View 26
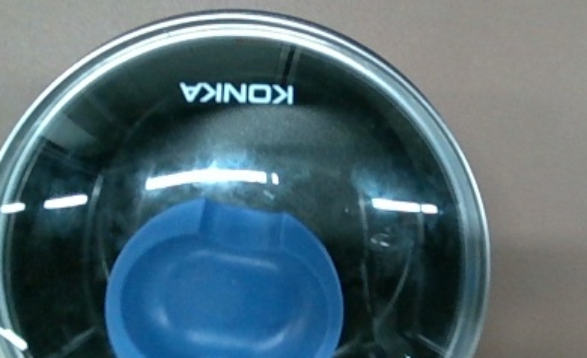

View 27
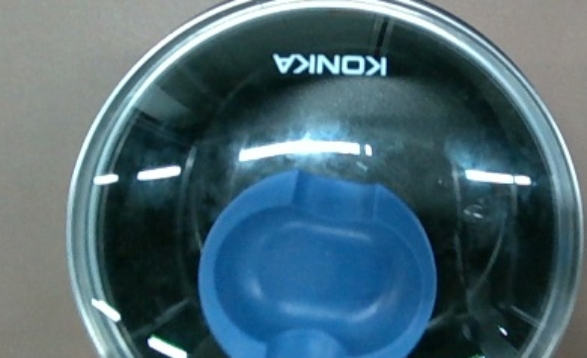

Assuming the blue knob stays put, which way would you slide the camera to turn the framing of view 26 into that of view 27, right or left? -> Left.
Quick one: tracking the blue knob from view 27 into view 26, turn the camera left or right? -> Left.
